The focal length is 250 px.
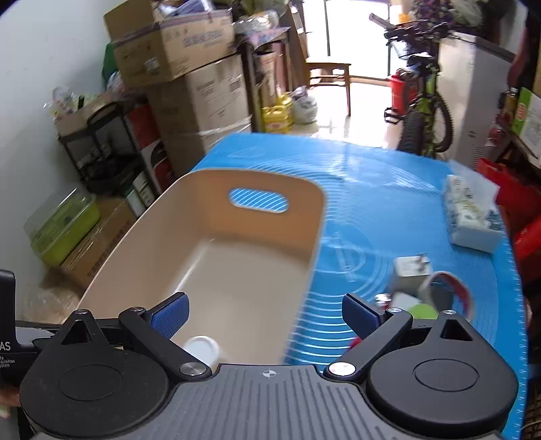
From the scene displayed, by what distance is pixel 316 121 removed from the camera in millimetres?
1735

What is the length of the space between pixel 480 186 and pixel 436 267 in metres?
0.148

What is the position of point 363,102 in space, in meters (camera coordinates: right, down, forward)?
(0.877, -1.283, 2.026)

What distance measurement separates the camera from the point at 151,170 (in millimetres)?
1109

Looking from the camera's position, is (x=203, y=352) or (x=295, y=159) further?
(x=295, y=159)

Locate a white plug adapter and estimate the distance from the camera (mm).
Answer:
[411, 267], 271 mm

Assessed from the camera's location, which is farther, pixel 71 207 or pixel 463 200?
pixel 71 207

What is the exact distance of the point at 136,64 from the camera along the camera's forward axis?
2.189ft

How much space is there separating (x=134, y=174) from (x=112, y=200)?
0.169 metres

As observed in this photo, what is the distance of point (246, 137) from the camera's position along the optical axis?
2.137 ft

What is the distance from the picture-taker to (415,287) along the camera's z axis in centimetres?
27.7

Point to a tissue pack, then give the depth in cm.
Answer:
(472, 220), 30.0 cm

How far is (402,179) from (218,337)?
1.470ft

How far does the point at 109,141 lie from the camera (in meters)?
1.021

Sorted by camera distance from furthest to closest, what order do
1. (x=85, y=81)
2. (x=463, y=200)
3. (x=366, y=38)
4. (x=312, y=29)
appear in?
(x=366, y=38)
(x=312, y=29)
(x=85, y=81)
(x=463, y=200)

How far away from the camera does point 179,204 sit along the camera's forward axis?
0.332m

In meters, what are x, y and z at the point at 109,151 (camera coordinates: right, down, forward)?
(-0.820, -0.440, 1.042)

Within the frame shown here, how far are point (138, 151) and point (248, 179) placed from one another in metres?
0.941

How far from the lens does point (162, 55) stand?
62.9 centimetres
